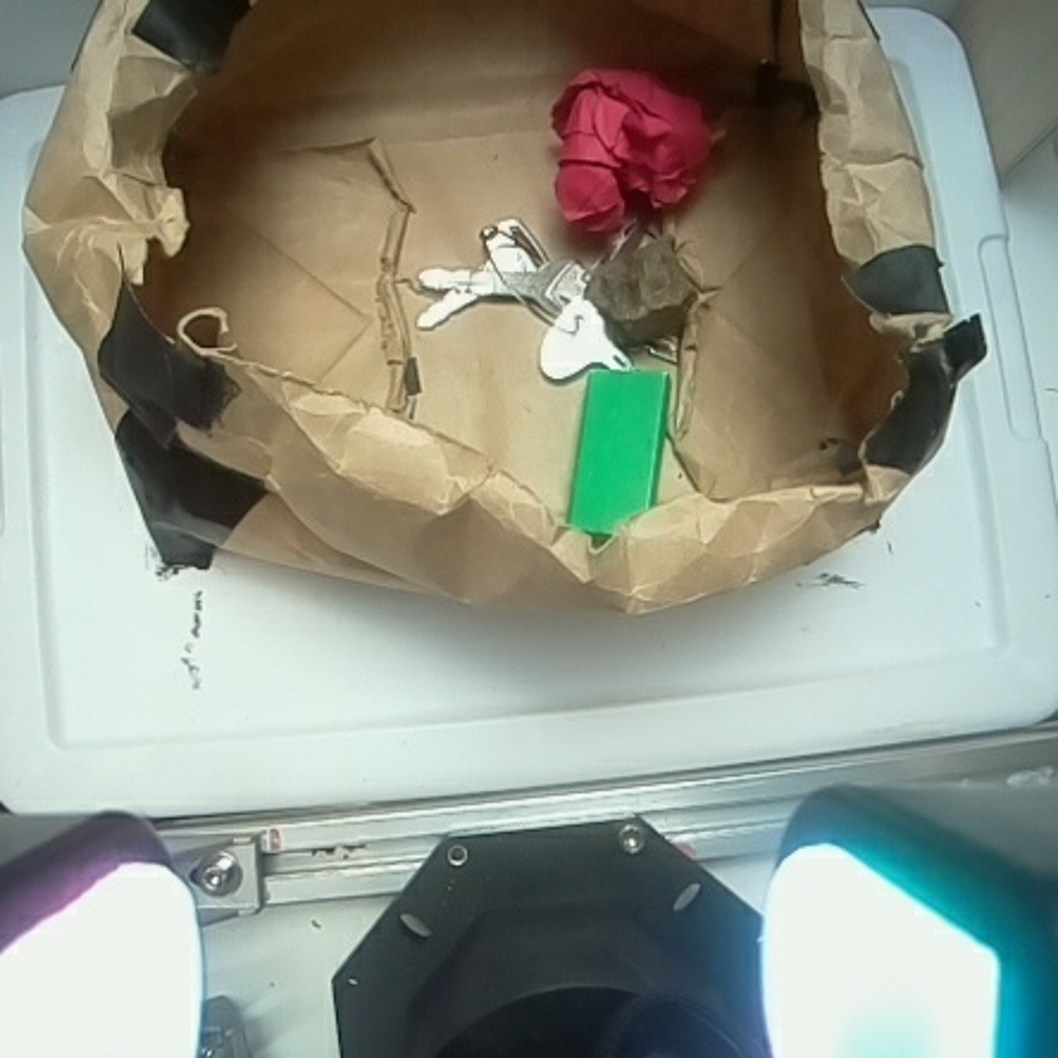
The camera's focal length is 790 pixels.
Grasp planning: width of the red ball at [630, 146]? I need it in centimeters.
That'd be about 5.5 centimeters.
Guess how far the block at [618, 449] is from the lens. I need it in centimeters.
I'd estimate 27.7 centimeters.
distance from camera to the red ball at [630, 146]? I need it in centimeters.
The camera is 26.7 centimeters from the red ball at [630, 146].
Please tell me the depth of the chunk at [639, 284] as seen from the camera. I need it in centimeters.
It's roughly 26.6 centimeters from the lens.
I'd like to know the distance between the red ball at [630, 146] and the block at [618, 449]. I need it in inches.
About 4.1 inches.
